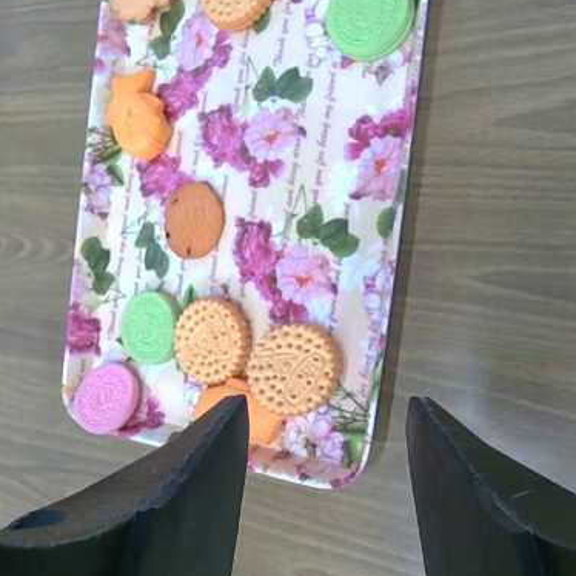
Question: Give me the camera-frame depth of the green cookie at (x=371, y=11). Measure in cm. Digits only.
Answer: 29.3

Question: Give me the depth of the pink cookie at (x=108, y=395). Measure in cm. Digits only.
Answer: 36.3

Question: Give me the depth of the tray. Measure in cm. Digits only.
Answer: 31.8

